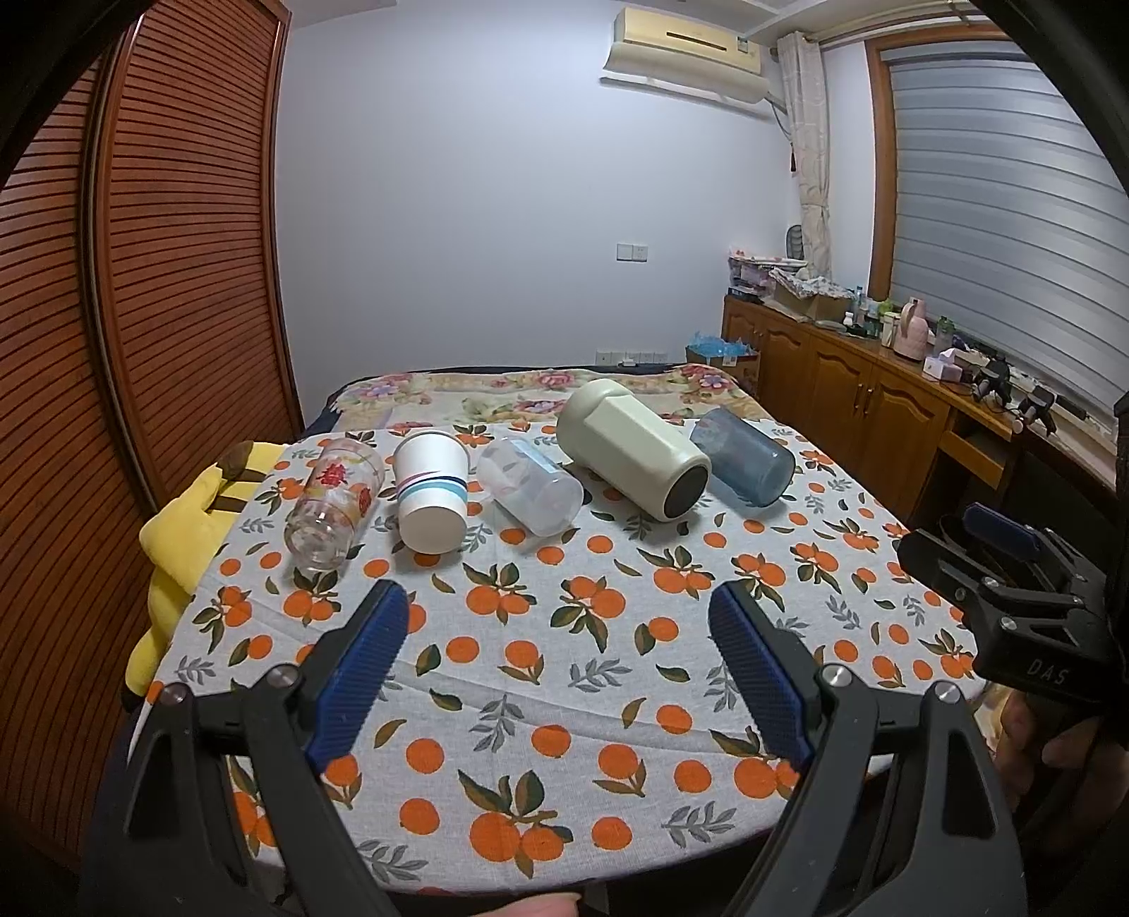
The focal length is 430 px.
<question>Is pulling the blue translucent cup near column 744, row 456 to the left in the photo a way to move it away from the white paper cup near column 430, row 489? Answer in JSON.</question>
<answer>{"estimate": "no"}</answer>
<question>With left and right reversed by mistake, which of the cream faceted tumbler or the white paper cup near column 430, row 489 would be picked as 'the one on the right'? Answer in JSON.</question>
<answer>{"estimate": "the white paper cup"}</answer>
